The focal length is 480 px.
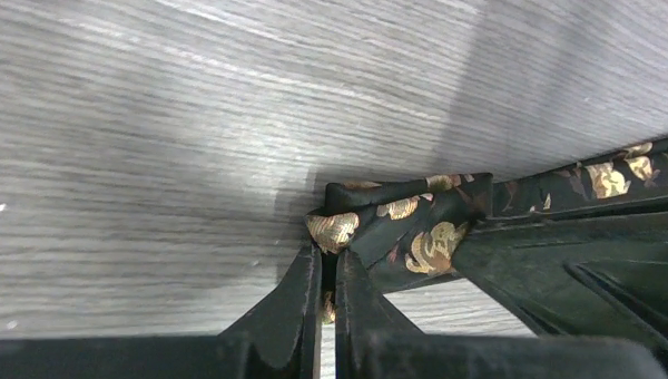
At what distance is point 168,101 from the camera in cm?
12.2

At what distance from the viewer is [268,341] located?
3.06 inches

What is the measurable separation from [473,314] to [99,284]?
16.1 cm

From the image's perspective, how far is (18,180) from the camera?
0.357ft

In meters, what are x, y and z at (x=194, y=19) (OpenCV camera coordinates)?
(-0.035, -0.042, 0.120)

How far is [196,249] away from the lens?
0.137 meters

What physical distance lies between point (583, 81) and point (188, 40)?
174 millimetres

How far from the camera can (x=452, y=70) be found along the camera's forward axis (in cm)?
17.0

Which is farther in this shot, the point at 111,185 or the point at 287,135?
the point at 287,135

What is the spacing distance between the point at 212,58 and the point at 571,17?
0.151 m

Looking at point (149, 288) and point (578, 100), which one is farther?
point (578, 100)

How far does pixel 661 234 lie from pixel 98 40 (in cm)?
14.4

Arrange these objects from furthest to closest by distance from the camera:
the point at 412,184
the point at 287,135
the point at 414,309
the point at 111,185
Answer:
the point at 414,309 > the point at 412,184 > the point at 287,135 > the point at 111,185

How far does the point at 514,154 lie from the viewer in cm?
20.1

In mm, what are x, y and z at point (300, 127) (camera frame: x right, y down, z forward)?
(-10, -18, 144)

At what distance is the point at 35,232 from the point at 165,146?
37 millimetres

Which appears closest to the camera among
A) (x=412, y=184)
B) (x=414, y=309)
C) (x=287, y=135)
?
(x=287, y=135)

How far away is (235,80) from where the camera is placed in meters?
0.130

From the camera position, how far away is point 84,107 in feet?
0.368

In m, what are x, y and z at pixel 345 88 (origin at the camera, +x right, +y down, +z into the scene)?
(0.004, -0.031, 0.149)

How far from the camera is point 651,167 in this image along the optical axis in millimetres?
240

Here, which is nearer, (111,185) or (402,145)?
(111,185)

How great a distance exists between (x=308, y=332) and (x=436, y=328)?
0.451 feet
